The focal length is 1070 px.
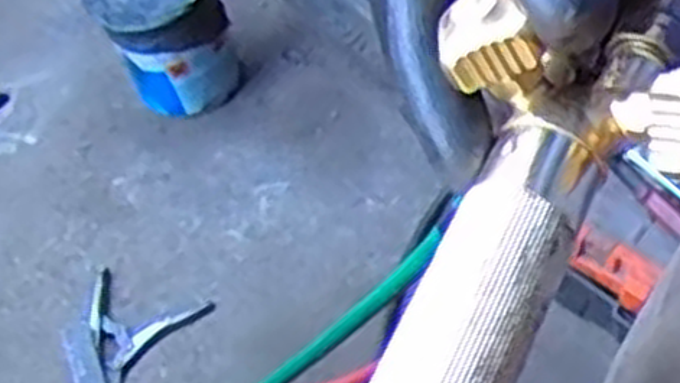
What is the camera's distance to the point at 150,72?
5.334 feet

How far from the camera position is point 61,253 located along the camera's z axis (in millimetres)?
1558

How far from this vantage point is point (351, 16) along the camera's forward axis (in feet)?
5.093

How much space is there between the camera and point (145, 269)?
5.019 ft

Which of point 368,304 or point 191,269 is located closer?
point 368,304

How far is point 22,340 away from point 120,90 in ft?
1.428

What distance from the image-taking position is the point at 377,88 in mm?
1709

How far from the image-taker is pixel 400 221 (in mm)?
1553

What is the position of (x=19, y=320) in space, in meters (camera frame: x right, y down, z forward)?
(-0.437, 0.176, 1.504)

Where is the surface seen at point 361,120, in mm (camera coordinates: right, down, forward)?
(35, -111, 1683)

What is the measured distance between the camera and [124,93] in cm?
171.6

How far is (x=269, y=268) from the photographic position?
151.8cm

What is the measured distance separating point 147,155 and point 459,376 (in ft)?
4.823

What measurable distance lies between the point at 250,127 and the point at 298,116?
0.249 ft

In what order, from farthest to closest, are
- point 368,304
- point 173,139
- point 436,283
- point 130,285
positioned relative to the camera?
point 173,139, point 130,285, point 368,304, point 436,283

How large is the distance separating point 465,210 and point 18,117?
1561 mm

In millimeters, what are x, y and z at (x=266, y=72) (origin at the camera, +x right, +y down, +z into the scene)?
(-118, -192, 1750)

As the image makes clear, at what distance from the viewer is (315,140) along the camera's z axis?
165.3 cm

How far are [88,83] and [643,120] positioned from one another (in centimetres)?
157.4

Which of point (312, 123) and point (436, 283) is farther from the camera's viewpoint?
point (312, 123)

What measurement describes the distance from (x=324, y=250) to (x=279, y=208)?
0.103 metres

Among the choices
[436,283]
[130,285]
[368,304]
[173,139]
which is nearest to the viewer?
[436,283]
